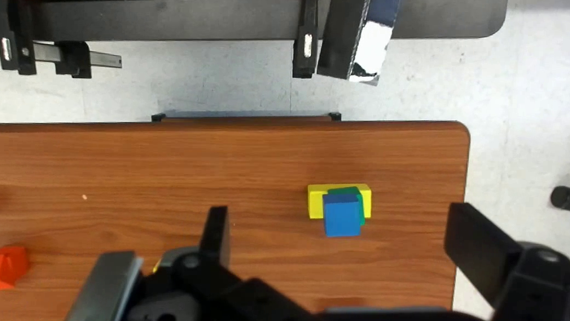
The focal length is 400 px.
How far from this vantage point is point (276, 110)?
1164 mm

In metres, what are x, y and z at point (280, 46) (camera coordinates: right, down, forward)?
(-0.015, -0.316, 1.125)

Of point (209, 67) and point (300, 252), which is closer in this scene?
point (300, 252)

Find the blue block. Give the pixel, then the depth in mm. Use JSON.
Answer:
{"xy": [343, 216], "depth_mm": 358}

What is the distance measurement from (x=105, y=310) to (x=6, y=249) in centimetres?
42.6

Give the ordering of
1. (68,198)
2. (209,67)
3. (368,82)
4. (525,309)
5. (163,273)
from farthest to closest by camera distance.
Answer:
(209,67) → (68,198) → (368,82) → (163,273) → (525,309)

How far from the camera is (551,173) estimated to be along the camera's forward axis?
1.21 m

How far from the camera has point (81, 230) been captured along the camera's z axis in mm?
432

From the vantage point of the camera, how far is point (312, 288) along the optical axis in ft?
1.46

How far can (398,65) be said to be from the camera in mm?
1142

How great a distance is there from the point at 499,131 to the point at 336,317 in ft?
4.09

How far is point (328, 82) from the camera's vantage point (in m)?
1.15

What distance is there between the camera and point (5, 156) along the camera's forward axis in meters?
0.42

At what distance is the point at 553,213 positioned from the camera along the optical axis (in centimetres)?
123.5

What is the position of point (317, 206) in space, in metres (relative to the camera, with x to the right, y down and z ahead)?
(0.032, 0.046, 0.400)

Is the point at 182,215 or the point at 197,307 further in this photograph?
the point at 182,215

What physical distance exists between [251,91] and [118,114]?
0.40 meters

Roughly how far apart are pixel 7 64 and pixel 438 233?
1.496ft
